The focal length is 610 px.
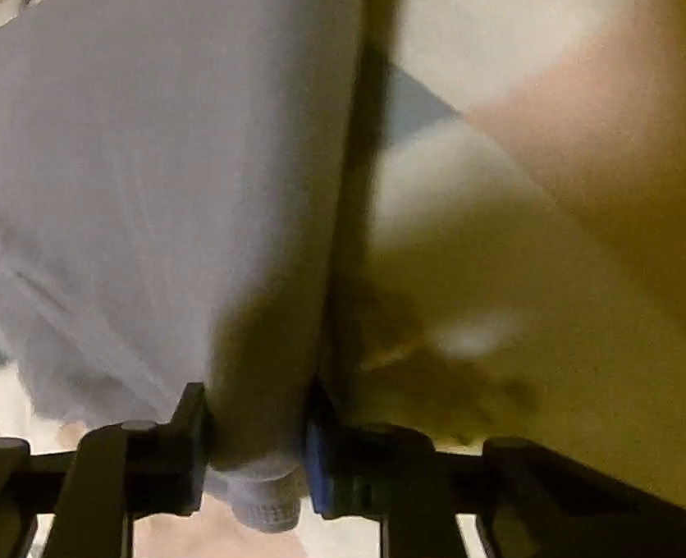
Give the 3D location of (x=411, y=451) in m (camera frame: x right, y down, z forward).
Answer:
(0.012, 0.029, 0.100)

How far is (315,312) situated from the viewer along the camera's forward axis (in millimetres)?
142

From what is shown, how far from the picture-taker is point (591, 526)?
0.224 ft

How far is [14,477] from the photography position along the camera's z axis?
0.271ft

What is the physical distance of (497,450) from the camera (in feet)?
0.318

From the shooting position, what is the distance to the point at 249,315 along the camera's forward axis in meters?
0.137

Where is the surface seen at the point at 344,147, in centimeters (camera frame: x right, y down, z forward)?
(0.1, -3.1, 14.4)

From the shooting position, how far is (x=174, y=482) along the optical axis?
0.098m

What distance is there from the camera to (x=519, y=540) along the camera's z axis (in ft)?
0.241

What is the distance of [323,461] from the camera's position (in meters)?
0.108

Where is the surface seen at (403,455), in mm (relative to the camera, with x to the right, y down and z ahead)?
(10, 29, 99)

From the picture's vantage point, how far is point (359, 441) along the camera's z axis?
0.110 metres

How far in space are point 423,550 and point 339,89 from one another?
106mm
